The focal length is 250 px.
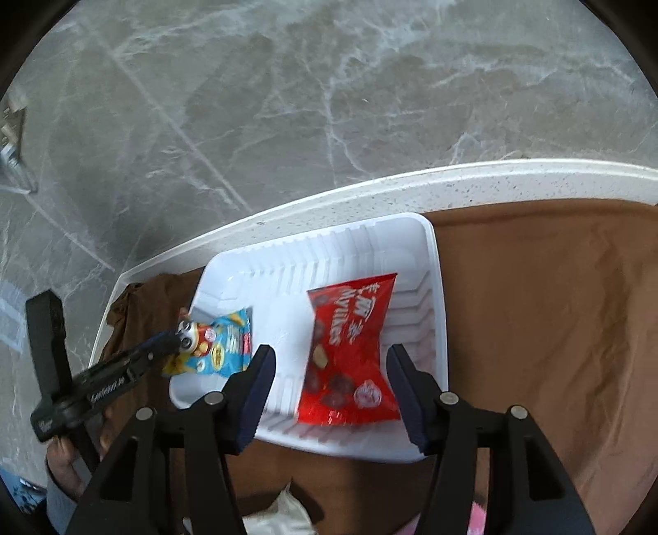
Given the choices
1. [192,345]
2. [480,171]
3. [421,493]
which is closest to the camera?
[421,493]

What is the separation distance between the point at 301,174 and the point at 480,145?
160 millimetres

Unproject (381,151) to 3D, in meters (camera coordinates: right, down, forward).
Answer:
(0.042, -0.110, 0.184)

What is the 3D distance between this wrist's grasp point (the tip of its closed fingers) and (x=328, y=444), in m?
0.07

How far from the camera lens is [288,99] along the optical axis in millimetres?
147

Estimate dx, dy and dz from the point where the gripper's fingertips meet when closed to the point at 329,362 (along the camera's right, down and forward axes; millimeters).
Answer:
(-1, 12, 29)

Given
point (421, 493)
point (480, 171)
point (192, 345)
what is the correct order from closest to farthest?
point (421, 493) → point (480, 171) → point (192, 345)

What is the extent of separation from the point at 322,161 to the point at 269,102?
2.74 inches

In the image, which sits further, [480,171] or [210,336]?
[210,336]

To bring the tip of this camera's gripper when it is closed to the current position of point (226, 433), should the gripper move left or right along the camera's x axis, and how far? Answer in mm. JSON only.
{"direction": "left", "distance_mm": 33}

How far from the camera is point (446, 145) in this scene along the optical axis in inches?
6.55

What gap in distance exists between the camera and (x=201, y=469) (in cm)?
4.5

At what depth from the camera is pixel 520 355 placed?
14.0cm

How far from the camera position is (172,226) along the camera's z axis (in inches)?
11.25

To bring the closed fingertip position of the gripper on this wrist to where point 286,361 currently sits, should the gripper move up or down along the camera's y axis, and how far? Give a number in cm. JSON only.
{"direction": "down", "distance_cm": 3.2}

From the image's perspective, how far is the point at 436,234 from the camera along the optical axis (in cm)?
21.5

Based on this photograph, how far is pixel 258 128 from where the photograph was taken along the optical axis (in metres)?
0.17

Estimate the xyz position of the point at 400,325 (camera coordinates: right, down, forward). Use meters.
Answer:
(0.057, 0.031, 0.196)

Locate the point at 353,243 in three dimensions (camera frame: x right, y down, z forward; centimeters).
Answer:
(2.3, -4.1, 24.3)

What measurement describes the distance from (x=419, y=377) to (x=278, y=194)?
0.21 m

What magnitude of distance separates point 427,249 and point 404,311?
5.4 centimetres

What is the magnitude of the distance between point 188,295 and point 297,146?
0.886 feet

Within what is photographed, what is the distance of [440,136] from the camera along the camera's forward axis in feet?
0.53

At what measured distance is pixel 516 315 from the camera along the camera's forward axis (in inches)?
6.06

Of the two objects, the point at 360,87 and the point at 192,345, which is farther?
the point at 192,345

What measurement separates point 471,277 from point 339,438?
0.16 metres

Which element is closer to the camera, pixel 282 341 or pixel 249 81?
pixel 249 81
